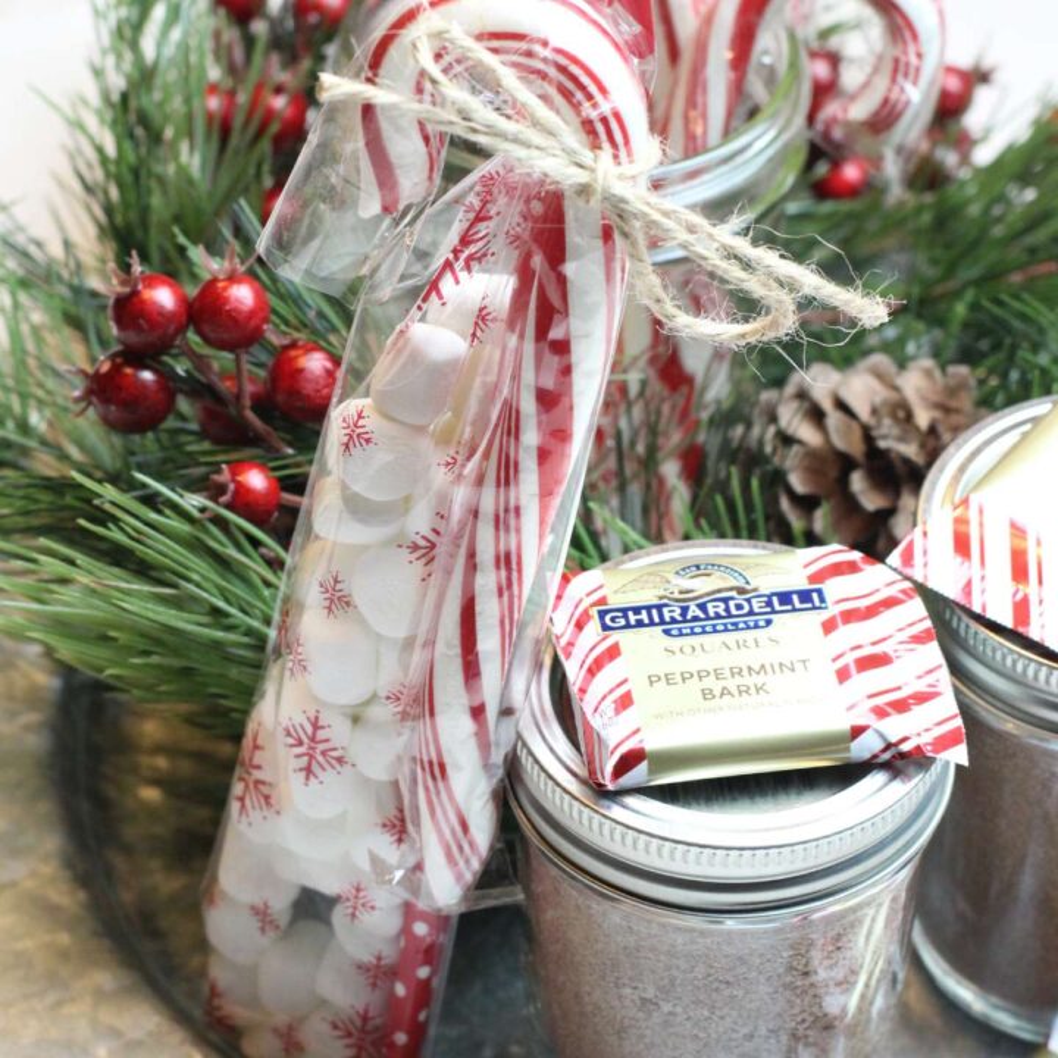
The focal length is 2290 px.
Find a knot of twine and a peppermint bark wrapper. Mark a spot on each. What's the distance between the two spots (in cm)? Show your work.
Knot of twine: pixel (610, 194), depth ~ 33.5 cm
Peppermint bark wrapper: pixel (751, 666), depth ~ 38.0 cm
Gap across the image ~ 7.6 cm
Depth gap = 38.0 - 33.5 = 4.5 cm
Total distance = sqrt(gap across the image**2 + depth gap**2) = sqrt(7.6**2 + 4.5**2) = 8.8 cm
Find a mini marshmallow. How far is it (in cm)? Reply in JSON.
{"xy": [338, 656], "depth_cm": 38.4}
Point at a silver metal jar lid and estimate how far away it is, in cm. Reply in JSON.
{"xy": [722, 814], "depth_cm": 37.0}
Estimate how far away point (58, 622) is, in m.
0.438
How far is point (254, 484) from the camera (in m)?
0.432
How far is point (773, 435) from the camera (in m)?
0.507
